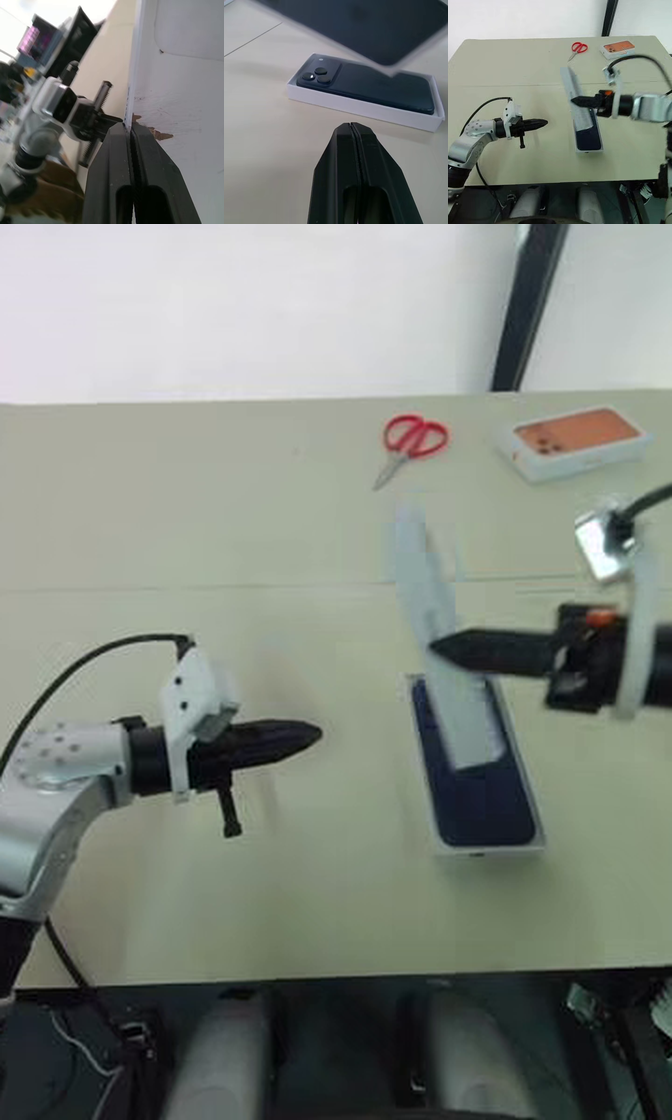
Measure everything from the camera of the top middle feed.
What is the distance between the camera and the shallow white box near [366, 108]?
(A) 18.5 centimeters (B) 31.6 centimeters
(A) 18.5 centimeters

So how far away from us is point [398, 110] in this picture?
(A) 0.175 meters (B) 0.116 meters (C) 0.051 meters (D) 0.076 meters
(A) 0.175 meters

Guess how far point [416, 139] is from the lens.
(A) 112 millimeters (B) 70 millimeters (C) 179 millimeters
(C) 179 millimeters

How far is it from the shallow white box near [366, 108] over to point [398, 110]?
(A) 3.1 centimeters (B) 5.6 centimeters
(A) 3.1 centimeters

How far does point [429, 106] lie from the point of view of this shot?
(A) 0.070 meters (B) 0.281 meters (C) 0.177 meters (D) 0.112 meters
(C) 0.177 meters

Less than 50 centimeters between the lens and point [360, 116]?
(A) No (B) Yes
(B) Yes

